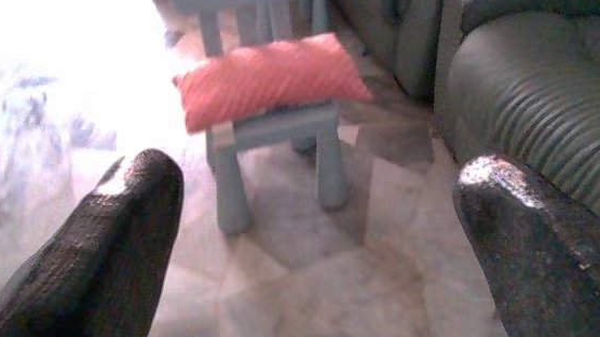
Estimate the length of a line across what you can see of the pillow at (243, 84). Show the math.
Real size ≈ 40.9 cm
Edges: (182, 96), (354, 64)
Size in the image = sqrt((354 - 182)^2 + (96 - 64)^2) = 175 px
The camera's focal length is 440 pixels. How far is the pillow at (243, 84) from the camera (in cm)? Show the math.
Depth = focal length * real size / size in the image = 440 * 40.9 / 175 = 102.8 cm
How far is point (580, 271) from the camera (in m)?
0.066
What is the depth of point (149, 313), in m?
0.085
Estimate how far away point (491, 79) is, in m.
0.871
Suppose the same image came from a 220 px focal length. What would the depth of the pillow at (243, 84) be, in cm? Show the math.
Depth = focal length * real size / size in the image = 220 * 40.9 / 175 = 51.4 cm
